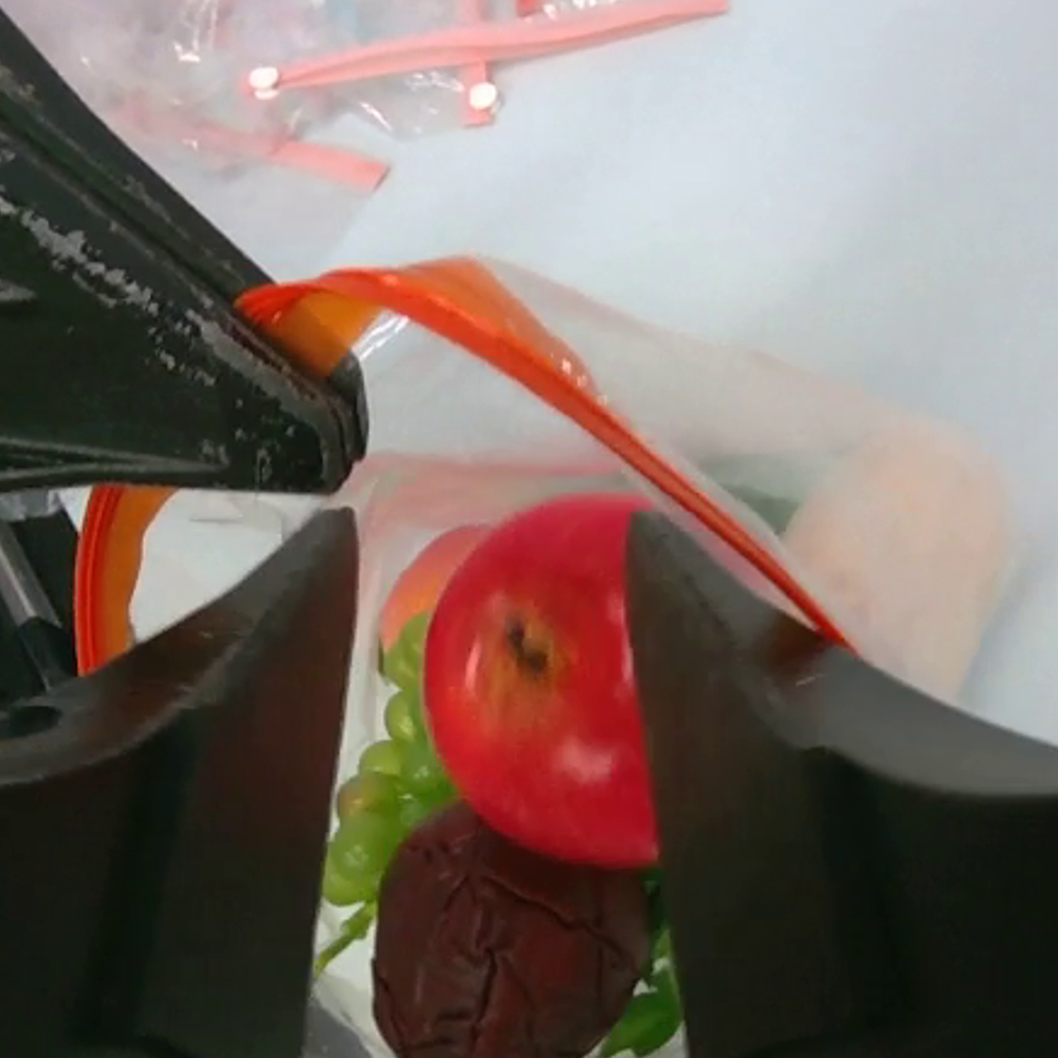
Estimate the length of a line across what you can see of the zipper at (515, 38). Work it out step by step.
Real size ≈ 31.2 cm
Edge pixels: (248, 84), (729, 2)
Size in pixels = √((729 − 248)² + (84 − 2)²) = 488 px
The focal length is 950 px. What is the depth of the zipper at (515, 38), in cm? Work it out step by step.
Depth = focal length × real size ÷ size in pixels = 950 × 31.2 ÷ 488 = 60.7 cm
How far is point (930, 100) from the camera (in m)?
0.492
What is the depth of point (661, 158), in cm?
52.2
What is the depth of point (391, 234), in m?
0.548
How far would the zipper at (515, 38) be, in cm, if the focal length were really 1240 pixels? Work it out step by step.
Depth = focal length × real size ÷ size in pixels = 1240 × 31.2 ÷ 488 = 79.3 cm
